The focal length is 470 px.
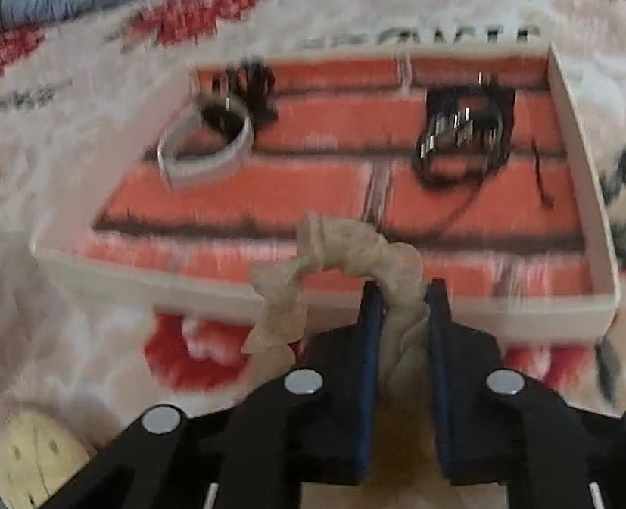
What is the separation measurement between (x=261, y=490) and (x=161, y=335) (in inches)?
8.26

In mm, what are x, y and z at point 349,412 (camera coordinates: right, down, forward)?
(5, 27, 78)

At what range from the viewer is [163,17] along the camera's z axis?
622mm

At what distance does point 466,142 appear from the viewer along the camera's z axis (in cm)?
28.5

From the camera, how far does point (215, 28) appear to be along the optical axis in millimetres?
547

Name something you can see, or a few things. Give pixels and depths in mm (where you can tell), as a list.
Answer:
- cream scrunchie [340, 257]: 121 mm
- white watch [203, 151]
- round cream plush charm [37, 454]

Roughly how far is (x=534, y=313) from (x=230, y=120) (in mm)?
249

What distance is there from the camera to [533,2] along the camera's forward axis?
395mm

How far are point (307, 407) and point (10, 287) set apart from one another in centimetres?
32.4

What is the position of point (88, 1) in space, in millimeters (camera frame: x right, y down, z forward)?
(-491, -482, 783)

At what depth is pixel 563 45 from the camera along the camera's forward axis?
343 mm

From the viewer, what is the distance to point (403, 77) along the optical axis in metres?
0.35

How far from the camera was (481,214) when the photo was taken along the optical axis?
249mm

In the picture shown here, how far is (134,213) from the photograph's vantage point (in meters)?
0.32

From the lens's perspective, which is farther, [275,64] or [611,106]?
[275,64]

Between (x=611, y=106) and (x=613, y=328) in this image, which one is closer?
(x=613, y=328)

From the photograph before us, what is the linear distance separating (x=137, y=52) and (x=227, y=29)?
12.9cm

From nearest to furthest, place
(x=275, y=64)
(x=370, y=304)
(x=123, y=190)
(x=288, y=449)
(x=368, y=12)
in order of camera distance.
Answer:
(x=288, y=449)
(x=370, y=304)
(x=123, y=190)
(x=275, y=64)
(x=368, y=12)
